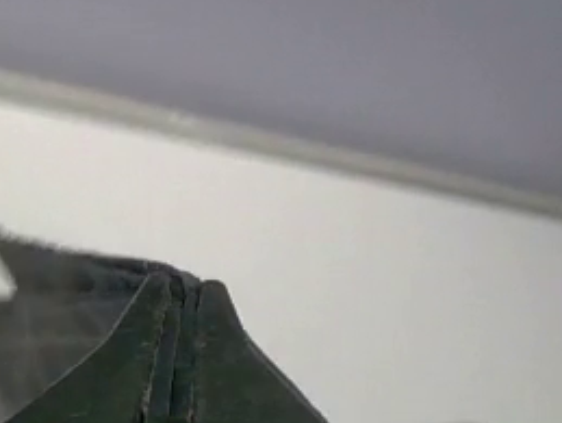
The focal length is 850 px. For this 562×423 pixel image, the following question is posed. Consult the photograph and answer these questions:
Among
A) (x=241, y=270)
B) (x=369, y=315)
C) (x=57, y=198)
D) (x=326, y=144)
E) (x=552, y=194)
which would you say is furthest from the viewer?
(x=552, y=194)

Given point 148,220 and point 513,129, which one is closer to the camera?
point 148,220

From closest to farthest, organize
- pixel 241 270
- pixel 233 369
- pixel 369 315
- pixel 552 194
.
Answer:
pixel 233 369, pixel 241 270, pixel 369 315, pixel 552 194

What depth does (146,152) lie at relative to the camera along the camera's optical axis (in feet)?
2.342

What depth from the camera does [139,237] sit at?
650mm

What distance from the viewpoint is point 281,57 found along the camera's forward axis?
0.710 m

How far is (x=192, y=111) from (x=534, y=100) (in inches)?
12.99

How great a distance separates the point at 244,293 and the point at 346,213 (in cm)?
17.1

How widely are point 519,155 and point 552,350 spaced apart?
0.199 metres

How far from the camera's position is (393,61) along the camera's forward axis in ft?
2.427

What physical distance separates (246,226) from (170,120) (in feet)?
0.379

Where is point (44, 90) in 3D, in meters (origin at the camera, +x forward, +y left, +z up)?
(0.679, 0.193, 0.099)

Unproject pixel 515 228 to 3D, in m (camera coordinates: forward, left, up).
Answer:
(0.940, -0.253, -0.018)

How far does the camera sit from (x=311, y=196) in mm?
791

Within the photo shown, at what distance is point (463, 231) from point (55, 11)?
474mm

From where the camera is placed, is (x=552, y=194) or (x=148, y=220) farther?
(x=552, y=194)

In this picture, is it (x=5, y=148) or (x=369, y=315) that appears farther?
(x=369, y=315)

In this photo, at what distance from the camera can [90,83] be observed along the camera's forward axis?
688 millimetres

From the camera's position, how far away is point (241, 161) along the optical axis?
77.3 cm

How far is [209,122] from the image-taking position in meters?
0.754

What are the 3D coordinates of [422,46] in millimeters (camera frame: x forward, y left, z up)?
(732, -119, 141)

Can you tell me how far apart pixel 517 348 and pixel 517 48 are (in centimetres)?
27.5

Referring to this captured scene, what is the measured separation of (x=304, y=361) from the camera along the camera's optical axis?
658mm
